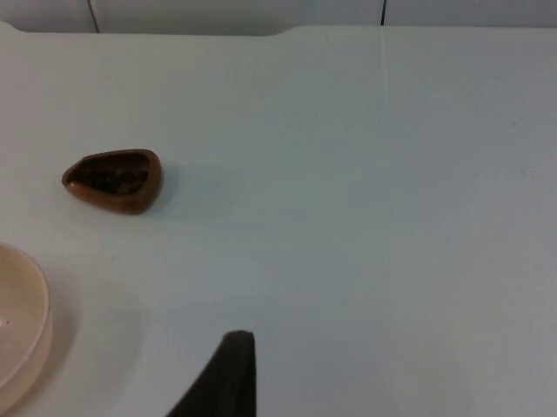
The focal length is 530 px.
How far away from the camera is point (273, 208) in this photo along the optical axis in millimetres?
516

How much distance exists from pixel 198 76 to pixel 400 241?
13.34 inches

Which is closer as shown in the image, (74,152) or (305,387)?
(305,387)

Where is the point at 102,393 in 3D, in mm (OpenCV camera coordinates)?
(-132, 128, 402)

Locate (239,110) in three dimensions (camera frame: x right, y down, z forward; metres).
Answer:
(-0.044, -0.131, 0.615)

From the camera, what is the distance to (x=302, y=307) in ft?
1.456

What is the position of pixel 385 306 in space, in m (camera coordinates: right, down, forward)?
(0.089, 0.069, 0.442)

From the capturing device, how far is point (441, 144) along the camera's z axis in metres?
0.568

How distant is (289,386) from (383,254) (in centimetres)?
14.8

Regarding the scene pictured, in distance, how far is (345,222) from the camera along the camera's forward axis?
50.2cm

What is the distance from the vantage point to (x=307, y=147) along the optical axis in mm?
572

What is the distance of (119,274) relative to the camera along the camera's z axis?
1.546ft

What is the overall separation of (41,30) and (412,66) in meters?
0.519

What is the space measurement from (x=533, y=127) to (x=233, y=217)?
0.343 metres

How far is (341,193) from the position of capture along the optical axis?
527 mm

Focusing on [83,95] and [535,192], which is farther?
[83,95]

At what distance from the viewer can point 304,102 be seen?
0.623 m

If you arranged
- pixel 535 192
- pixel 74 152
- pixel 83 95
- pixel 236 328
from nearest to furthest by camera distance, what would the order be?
pixel 236 328
pixel 535 192
pixel 74 152
pixel 83 95

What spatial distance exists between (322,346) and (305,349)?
0.56 inches

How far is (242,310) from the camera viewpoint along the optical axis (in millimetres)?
444

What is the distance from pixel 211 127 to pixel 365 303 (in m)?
0.277

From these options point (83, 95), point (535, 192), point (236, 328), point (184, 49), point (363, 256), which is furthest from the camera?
point (184, 49)

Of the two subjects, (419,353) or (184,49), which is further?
(184,49)
